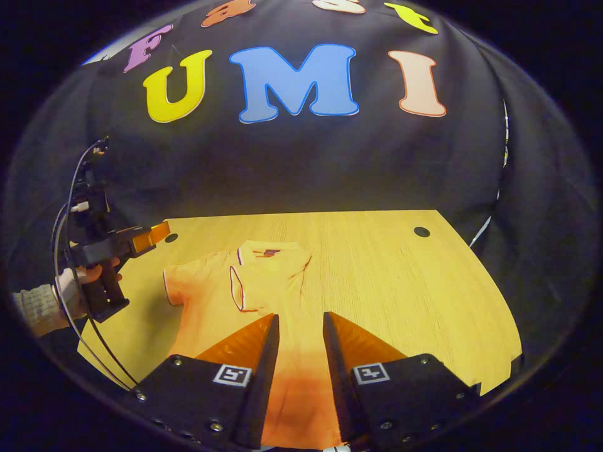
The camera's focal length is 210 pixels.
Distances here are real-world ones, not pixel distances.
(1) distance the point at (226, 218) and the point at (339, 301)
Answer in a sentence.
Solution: I'd say 524 millimetres.
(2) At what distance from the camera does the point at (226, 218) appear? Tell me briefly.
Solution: 700 millimetres or so.
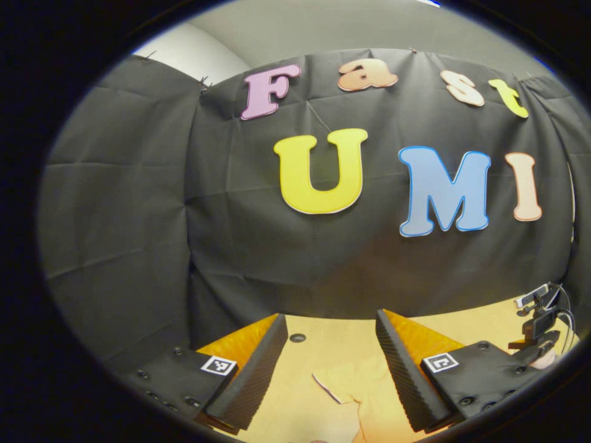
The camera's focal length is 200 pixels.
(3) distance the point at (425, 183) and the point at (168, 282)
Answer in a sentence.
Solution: I'd say 1147 millimetres.
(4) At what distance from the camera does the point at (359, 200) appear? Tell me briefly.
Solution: 635 millimetres or so.
